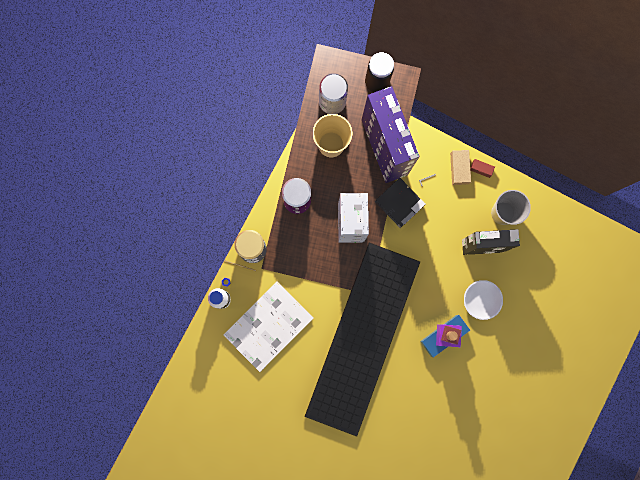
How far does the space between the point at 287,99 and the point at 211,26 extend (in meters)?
0.383

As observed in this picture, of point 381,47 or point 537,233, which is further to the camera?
point 381,47

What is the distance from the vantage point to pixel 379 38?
8.339 feet

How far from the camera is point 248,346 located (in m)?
1.909

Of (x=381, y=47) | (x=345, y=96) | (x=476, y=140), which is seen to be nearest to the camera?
(x=345, y=96)

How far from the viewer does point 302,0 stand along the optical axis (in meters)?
2.944

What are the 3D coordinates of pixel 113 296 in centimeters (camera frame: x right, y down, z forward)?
(-71.3, 19.5, 282.1)

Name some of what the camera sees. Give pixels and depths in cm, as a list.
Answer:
- can (333, 93): 186.1 cm

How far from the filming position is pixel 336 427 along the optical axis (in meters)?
1.887

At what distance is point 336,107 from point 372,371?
62.3cm

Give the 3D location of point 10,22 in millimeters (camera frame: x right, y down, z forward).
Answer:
(-1107, -778, 2922)

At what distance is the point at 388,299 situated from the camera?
6.290 ft

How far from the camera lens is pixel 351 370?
1901 millimetres

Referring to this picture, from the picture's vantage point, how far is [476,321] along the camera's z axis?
76.15 inches

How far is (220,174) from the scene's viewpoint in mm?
2872

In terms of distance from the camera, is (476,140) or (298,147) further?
(476,140)

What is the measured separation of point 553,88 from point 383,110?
0.717 m

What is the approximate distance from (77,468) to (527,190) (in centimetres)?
177.6
